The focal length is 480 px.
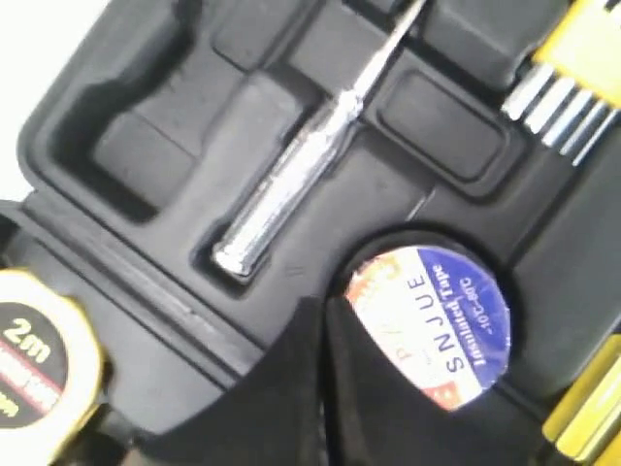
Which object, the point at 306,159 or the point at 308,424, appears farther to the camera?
the point at 306,159

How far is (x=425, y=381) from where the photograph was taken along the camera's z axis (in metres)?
0.145

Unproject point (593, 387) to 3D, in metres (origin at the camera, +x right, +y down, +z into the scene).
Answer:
(0.089, 0.055, 0.152)

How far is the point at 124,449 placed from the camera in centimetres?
17.2

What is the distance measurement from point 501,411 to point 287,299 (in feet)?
0.269

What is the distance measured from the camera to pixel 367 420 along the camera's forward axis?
0.065m

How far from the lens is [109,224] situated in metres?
0.156

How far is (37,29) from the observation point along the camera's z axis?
7.41 inches

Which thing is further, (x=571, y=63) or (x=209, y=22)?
(x=209, y=22)

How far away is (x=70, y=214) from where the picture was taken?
6.17 inches

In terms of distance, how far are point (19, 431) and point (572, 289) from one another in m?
0.182

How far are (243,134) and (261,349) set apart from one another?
69 millimetres

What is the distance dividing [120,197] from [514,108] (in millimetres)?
135

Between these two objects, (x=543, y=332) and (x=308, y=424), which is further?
(x=543, y=332)

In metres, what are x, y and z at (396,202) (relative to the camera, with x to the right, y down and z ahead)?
(0.028, -0.004, 0.153)

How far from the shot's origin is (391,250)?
0.484ft

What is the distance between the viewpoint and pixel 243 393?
0.239ft

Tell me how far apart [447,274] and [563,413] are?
6.0cm

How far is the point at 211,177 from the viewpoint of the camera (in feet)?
0.513

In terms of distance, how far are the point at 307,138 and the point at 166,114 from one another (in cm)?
5.8

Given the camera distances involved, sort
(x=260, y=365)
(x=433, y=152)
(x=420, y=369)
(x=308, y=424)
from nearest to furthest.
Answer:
(x=308, y=424) < (x=260, y=365) < (x=420, y=369) < (x=433, y=152)

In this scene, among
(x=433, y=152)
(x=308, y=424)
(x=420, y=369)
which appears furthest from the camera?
(x=433, y=152)

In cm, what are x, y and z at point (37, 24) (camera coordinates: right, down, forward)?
(-10.6, -7.4, 18.8)
